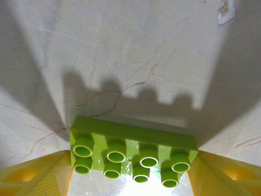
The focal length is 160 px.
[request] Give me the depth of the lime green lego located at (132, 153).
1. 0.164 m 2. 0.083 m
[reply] 2
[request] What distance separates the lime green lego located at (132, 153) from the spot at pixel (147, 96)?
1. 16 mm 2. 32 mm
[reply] 2
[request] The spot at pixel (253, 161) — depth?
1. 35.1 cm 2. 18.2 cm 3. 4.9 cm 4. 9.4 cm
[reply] 4
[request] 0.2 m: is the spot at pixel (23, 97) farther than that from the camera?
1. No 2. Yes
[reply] 1
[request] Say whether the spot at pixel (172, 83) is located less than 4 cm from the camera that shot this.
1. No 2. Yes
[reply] 1
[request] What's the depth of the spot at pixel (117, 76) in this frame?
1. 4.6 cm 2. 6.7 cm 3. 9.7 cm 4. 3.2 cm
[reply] 2
